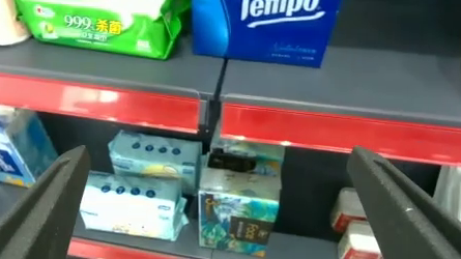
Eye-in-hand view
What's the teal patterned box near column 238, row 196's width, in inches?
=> 5.1
